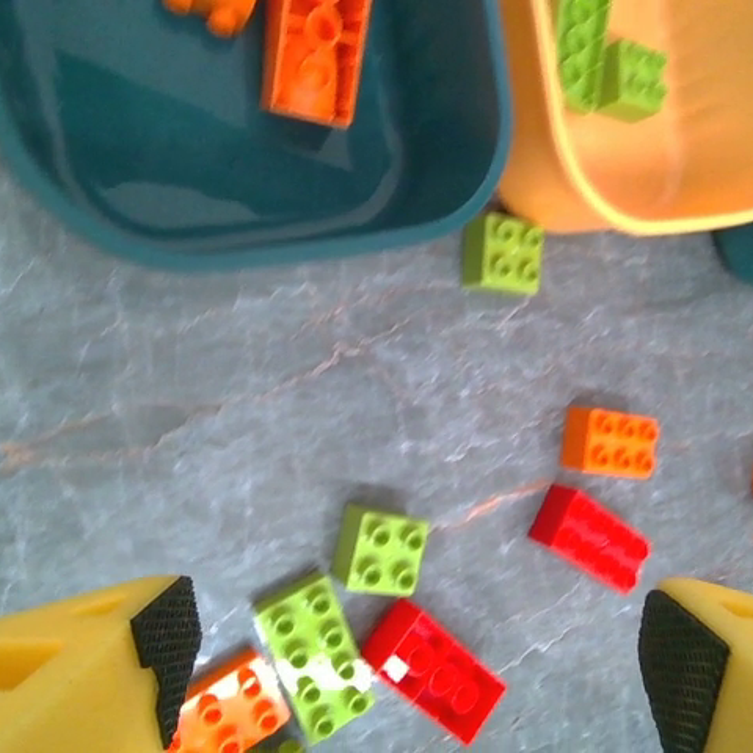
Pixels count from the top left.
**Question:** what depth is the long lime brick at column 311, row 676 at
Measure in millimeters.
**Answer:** 249 millimeters

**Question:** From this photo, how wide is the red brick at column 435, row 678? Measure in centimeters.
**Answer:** 3.1 centimeters

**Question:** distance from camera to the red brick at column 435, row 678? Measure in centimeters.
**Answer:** 26.7 centimeters

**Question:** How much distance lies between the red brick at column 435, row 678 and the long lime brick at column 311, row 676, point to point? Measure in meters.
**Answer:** 0.055 meters

